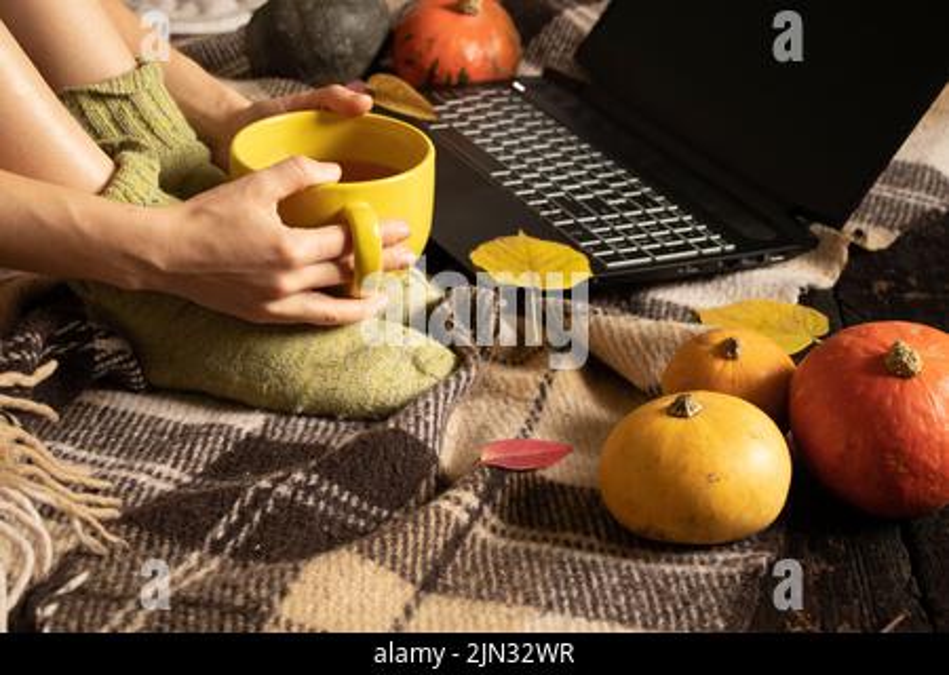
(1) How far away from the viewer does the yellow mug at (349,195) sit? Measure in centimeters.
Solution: 118.9cm
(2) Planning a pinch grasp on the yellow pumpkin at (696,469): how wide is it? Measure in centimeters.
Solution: 9.7cm
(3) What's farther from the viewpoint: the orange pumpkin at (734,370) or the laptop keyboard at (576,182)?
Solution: the laptop keyboard
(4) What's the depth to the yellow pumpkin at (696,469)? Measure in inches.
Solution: 43.7in
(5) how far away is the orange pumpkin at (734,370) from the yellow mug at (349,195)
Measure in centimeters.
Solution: 23.2cm
